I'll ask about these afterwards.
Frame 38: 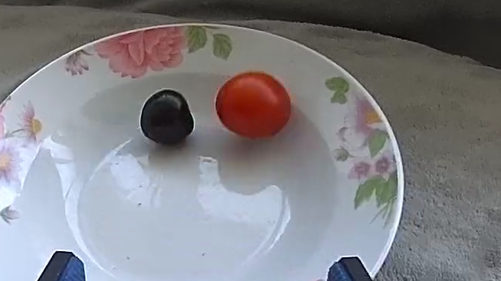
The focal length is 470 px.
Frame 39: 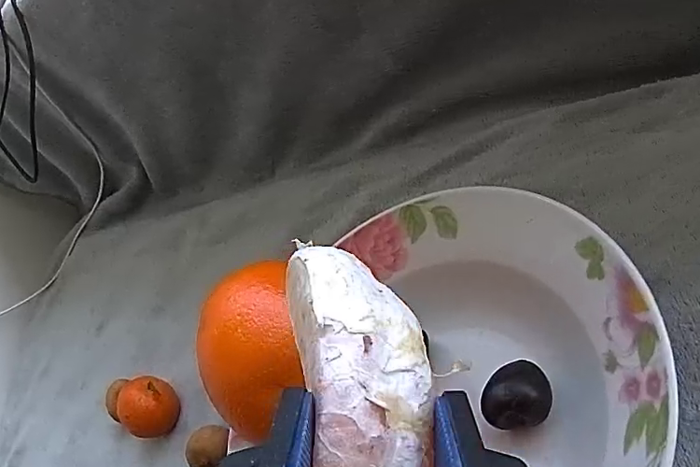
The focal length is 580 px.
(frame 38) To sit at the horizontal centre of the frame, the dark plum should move right.
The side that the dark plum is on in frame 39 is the right.
